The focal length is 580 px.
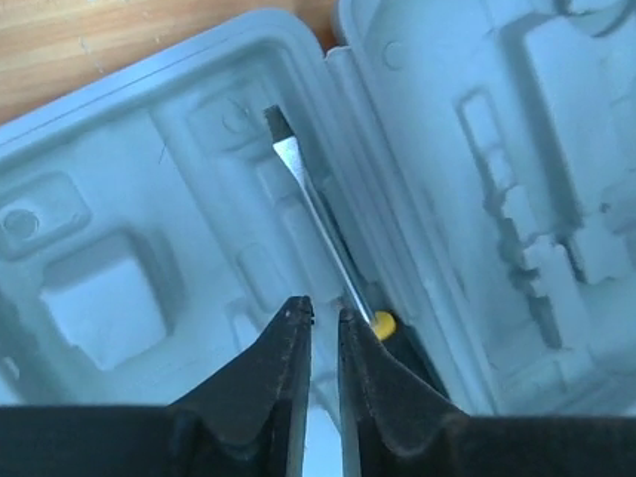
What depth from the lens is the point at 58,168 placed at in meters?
0.159

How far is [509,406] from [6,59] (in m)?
0.201

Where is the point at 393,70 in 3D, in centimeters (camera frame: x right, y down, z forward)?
(2.3, -5.2, 17.8)

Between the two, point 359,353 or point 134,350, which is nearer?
point 359,353

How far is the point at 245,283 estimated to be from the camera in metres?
0.183

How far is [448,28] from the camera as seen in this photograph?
177mm

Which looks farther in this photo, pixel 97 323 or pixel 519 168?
pixel 519 168

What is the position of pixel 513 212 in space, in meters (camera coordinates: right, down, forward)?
(0.065, -0.009, 0.192)

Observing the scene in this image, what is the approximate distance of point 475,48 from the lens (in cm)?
18.0

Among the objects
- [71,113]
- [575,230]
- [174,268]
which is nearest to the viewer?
[71,113]

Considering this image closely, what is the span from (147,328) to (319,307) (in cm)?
5.4

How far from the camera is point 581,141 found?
195 millimetres

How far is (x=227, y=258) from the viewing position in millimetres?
179

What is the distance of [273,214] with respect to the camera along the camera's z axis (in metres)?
0.179

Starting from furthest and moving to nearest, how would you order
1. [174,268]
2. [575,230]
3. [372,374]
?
[575,230]
[174,268]
[372,374]

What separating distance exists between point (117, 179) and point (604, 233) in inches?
6.67

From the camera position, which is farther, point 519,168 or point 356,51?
point 519,168

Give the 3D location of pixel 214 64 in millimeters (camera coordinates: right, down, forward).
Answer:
(-29, -49, 163)

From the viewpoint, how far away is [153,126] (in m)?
0.165

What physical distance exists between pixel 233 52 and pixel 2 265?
0.087 meters

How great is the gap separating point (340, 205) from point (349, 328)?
0.065 metres

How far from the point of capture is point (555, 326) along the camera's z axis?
21.2 centimetres

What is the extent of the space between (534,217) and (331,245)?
7.3 centimetres
